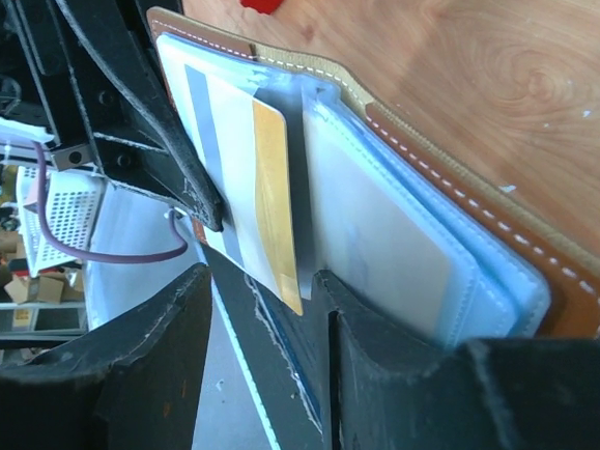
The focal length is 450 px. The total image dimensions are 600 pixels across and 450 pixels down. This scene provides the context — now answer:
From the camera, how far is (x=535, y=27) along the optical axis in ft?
0.692

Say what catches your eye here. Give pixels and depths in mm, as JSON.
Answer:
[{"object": "brown cover", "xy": [511, 238], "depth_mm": 78}, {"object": "card", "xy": [243, 181], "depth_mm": 143}]

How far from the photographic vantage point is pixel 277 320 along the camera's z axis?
0.354 meters

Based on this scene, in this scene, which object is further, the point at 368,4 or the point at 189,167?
the point at 368,4

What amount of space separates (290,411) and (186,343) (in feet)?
0.816

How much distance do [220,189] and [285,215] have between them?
1.56 inches

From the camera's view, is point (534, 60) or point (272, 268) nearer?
point (272, 268)

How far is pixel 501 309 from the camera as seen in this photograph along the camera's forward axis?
7.8 cm

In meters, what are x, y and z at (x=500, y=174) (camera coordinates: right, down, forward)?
(0.097, -0.024, 0.219)

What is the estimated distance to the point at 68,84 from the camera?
192 mm

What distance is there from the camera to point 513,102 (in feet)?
0.710

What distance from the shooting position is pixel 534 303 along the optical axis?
75 millimetres

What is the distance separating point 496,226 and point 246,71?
0.240 feet

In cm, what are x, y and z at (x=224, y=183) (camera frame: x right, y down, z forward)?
(-2.7, -1.5, 15.4)

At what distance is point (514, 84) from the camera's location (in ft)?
0.713

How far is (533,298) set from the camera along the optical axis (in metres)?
0.074

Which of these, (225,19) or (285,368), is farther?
(225,19)

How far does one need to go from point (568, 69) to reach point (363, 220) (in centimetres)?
15.2
